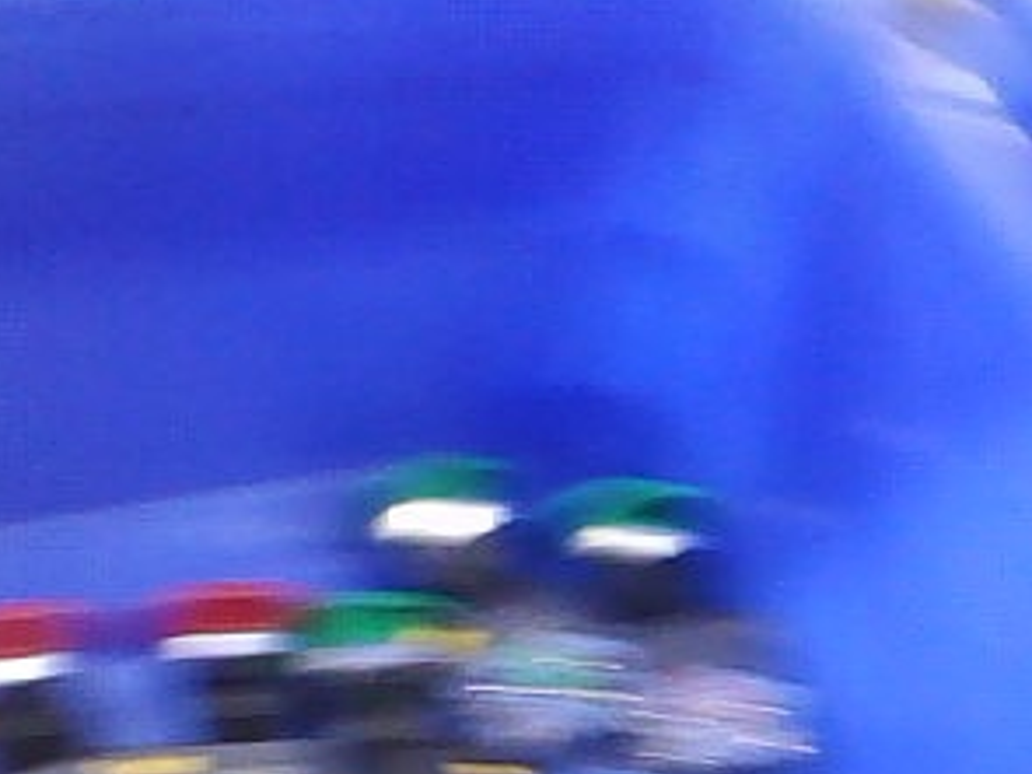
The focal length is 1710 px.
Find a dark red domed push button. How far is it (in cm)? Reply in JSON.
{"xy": [5, 656], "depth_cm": 36.9}
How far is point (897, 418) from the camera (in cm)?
35.2
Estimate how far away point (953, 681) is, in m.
0.353
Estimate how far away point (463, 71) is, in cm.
35.2
